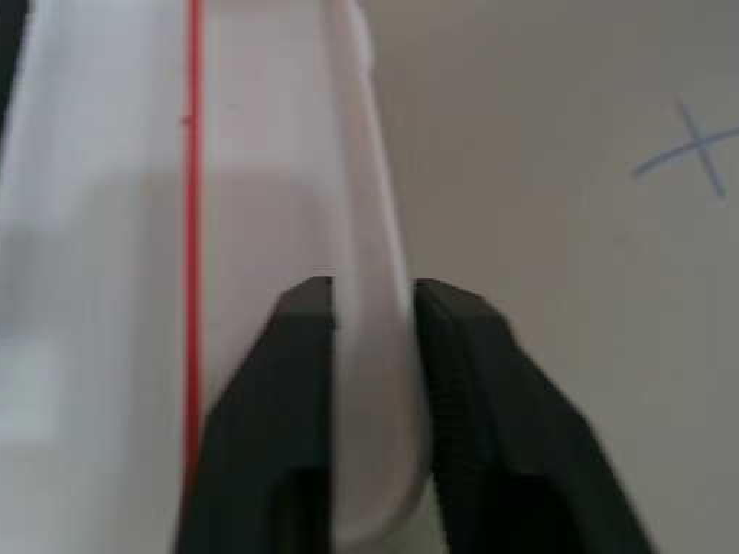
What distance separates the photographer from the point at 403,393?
3.58 inches

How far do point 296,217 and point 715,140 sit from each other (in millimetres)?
102

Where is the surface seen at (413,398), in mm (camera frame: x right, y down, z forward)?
(7, 19, 89)

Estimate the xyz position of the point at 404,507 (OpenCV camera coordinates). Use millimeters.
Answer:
(5, 32, 81)

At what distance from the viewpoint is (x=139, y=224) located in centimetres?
11.7

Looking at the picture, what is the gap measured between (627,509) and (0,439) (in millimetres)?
101

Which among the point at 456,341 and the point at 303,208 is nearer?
the point at 456,341

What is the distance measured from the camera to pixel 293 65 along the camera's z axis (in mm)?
140

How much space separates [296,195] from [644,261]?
0.07 meters

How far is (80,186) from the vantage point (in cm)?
11.9

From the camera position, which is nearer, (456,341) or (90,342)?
(456,341)

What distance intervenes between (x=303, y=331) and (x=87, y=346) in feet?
0.18

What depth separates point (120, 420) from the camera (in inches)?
4.00

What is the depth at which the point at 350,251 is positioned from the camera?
11.5 centimetres

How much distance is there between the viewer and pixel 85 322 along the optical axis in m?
0.11

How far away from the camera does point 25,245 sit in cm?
11.2
